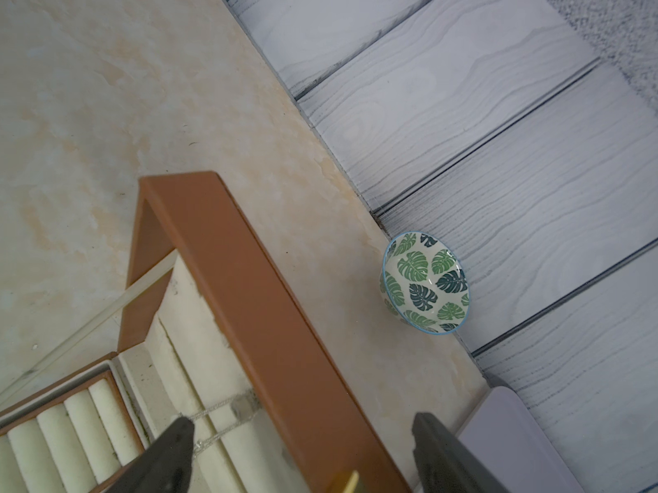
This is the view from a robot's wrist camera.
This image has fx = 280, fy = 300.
Q1. What's the depth to the surface at [622, 291]? In inches, please.
A1. 11.3

Q2. What's the depth to the surface at [612, 350]? In inches, please.
A2. 11.7

Q3. What's the depth to the surface at [520, 464]? In inches, please.
A3. 13.1

Q4. What's the depth to the surface at [77, 84]? In inches, please.
A4. 12.2

Q5. What's the depth to the surface at [588, 152]? In inches, please.
A5. 11.4

Q6. What's the depth to the surface at [443, 77]? In inches, please.
A6. 13.3

Q7. Need depth of the surface at [614, 309] from the camera. In inches, please.
A7. 11.5

Q8. how far the surface at [443, 77] from the surface at [520, 464]
In inches, please.
A8. 16.8

